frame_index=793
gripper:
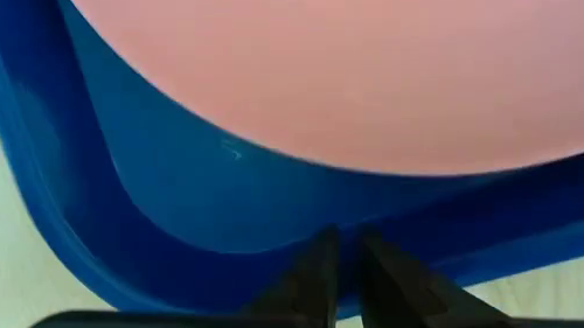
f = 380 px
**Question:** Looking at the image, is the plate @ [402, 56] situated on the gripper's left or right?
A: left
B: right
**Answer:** B: right

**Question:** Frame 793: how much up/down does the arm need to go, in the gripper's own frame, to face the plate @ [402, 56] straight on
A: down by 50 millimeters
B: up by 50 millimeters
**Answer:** B: up by 50 millimeters

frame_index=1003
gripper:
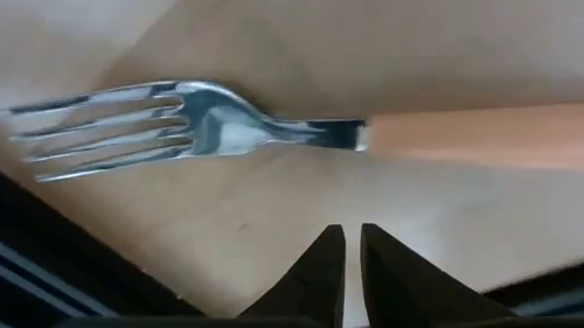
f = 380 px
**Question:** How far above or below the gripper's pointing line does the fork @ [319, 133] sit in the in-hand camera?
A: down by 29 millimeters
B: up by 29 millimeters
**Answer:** B: up by 29 millimeters

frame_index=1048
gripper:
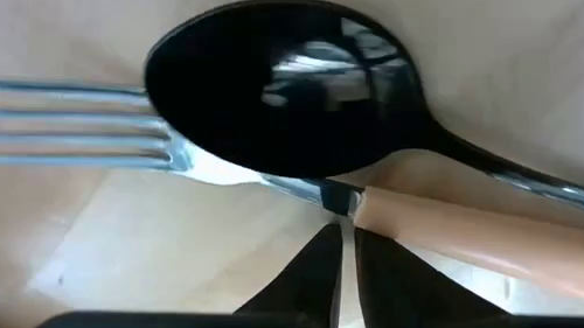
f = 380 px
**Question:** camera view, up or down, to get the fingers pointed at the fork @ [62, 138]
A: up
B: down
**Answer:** A: up

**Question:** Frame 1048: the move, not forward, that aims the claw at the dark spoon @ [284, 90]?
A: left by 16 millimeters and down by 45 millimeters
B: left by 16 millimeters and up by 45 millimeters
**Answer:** B: left by 16 millimeters and up by 45 millimeters

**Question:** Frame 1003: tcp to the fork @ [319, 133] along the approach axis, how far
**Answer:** 13 millimeters

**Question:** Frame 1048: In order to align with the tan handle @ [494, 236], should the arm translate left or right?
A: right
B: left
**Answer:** A: right

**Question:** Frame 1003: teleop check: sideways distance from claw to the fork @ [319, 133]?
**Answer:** left by 8 millimeters

